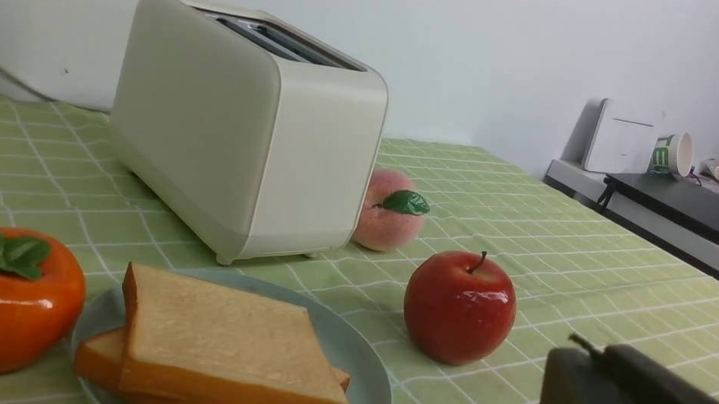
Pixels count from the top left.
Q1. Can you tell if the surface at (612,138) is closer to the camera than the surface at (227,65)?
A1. No

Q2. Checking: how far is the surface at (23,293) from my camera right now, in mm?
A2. 323

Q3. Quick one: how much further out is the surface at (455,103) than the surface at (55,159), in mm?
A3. 503

